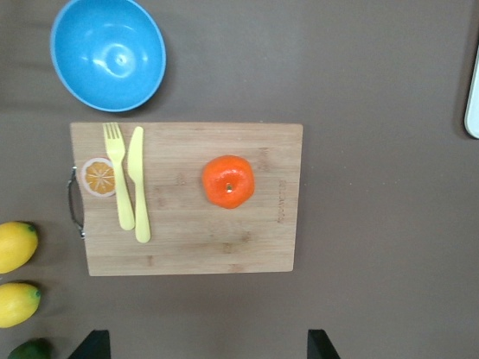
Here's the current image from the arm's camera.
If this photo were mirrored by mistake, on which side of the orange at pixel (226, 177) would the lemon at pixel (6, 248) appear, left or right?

right

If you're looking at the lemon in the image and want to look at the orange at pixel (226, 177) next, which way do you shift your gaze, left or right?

right

